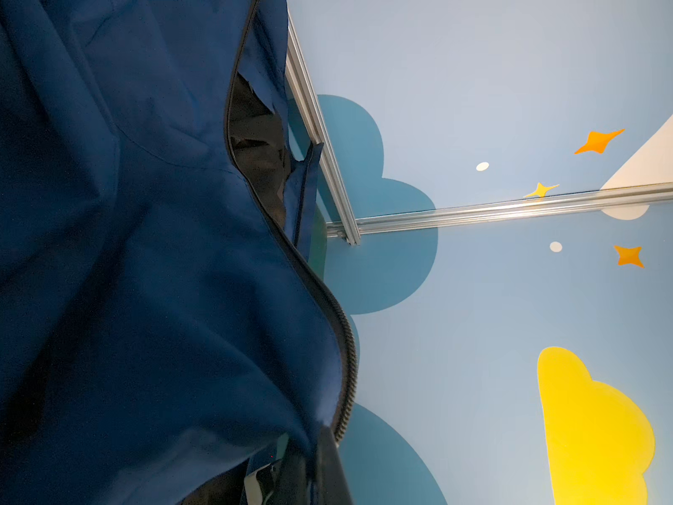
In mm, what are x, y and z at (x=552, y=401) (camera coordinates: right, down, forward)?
(444, 291, 617)

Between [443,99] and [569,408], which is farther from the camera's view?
[569,408]

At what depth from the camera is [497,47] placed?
46.8 centimetres

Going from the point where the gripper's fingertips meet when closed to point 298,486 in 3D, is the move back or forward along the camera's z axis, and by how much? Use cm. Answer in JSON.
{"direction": "back", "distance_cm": 2.5}

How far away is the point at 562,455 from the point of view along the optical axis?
1.904 ft

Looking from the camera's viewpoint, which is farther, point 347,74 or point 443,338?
point 443,338

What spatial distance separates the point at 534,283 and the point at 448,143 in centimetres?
36.9

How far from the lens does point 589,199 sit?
0.722 metres

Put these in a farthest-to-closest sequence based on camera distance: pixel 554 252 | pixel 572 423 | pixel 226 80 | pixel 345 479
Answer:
pixel 554 252
pixel 572 423
pixel 226 80
pixel 345 479

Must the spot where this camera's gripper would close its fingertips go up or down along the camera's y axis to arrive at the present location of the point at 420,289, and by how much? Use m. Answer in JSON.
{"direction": "down", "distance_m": 0.037}

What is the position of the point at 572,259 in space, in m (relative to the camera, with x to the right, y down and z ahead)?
(0.531, 0.019, 0.708)

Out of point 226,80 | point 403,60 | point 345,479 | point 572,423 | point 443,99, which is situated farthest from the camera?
point 572,423

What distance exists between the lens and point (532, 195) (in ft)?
2.427

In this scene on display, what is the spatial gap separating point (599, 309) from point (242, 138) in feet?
2.564

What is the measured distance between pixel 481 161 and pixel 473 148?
0.048 m

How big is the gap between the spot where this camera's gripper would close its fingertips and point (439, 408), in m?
0.676

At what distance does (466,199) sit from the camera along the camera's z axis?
2.497 feet

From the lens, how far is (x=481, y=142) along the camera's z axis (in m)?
0.615

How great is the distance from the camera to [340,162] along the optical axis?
67.5 centimetres

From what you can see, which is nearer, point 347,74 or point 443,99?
point 347,74

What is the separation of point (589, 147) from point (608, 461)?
559 millimetres

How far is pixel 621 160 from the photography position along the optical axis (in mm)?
644

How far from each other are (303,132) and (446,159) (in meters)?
0.314

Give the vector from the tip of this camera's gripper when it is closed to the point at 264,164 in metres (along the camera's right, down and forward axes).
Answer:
(-0.090, -0.169, 0.301)

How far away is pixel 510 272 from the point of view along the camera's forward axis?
729 mm

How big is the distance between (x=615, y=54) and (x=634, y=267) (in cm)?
42.6

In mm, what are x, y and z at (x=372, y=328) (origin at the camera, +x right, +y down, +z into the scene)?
(91, 193, 755)
